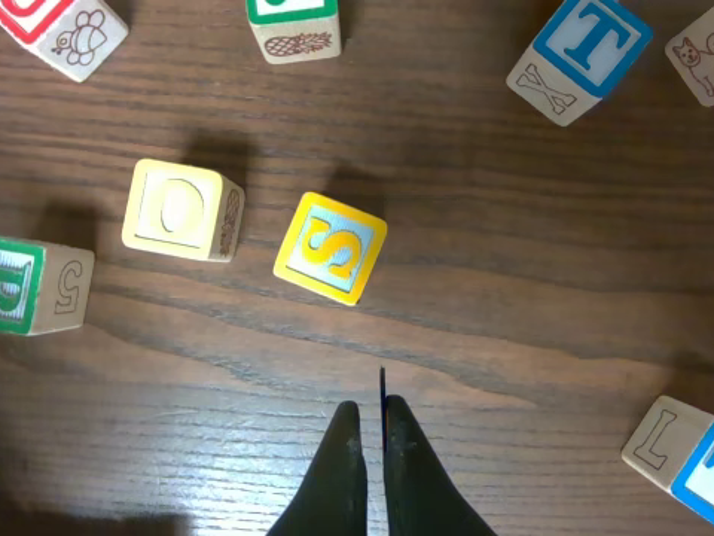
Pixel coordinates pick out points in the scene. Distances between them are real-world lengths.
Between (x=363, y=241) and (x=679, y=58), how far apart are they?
0.469 feet

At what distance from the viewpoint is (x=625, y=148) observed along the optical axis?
0.186 metres

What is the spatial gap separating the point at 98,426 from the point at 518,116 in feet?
0.665

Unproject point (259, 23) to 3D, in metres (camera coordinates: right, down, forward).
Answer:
(-0.032, -0.081, 0.159)

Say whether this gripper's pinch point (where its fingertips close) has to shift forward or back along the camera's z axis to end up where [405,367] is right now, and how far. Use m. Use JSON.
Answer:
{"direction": "forward", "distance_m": 0.091}

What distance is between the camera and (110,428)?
7.35 inches

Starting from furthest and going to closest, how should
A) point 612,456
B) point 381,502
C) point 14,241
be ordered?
point 612,456 → point 14,241 → point 381,502

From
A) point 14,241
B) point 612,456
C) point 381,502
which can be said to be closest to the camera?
point 381,502

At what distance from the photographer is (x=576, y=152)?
186 millimetres

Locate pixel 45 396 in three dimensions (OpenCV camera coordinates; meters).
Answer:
(-0.121, 0.050, 0.187)

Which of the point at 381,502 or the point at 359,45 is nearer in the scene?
the point at 381,502

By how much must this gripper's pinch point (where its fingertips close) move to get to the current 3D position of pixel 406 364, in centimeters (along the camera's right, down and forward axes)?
(1.9, 0.2, 9.1)

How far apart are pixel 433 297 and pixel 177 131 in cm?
11.9

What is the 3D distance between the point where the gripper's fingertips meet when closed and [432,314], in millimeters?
97

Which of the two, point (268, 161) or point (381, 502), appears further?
point (268, 161)

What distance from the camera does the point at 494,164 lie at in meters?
0.187

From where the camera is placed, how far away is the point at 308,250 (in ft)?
0.514

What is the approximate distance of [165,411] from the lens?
0.187 metres

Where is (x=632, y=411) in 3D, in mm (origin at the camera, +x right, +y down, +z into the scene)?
(106, 55, 184)

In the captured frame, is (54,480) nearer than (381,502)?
No

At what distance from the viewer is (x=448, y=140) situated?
187 millimetres

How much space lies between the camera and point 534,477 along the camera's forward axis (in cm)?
18.4

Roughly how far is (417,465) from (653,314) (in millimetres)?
157

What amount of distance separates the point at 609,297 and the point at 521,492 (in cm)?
8.2

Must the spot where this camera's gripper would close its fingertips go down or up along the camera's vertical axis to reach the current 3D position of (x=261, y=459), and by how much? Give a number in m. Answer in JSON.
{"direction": "down", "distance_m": 0.039}

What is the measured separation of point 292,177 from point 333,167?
0.66 inches

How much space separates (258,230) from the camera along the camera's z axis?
0.188m
